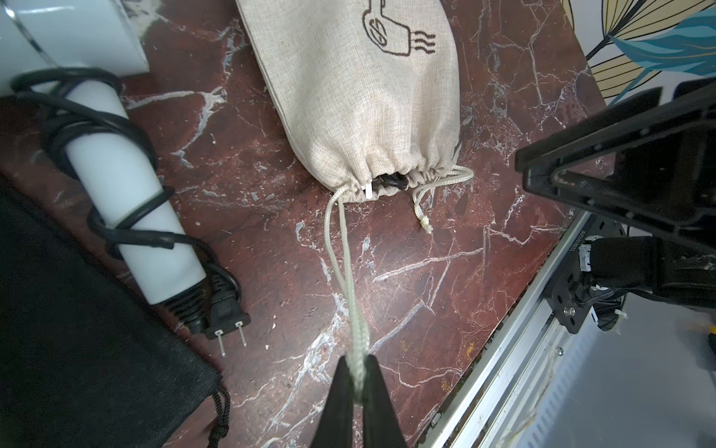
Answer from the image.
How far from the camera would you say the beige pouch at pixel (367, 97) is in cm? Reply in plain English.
The image puts the beige pouch at pixel (367, 97) at a depth of 16.1 centimeters.

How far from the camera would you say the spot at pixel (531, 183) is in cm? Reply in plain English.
The image puts the spot at pixel (531, 183) at a depth of 14.2 centimeters.

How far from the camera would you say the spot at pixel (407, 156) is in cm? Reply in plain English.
The image puts the spot at pixel (407, 156) at a depth of 18.5 centimeters.

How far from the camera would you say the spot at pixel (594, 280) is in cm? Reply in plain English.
The image puts the spot at pixel (594, 280) at a depth of 33.5 centimeters.

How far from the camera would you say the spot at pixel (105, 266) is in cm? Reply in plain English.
The image puts the spot at pixel (105, 266) at a depth of 16.5 centimeters.

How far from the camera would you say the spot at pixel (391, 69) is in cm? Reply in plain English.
The image puts the spot at pixel (391, 69) at a depth of 17.5 centimeters.

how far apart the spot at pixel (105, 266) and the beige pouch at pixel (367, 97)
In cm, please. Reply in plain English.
From the spot at pixel (105, 266) to the beige pouch at pixel (367, 97) it is 20.1 centimeters.

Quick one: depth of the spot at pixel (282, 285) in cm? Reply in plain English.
The spot at pixel (282, 285) appears at a camera distance of 20.7 centimeters.

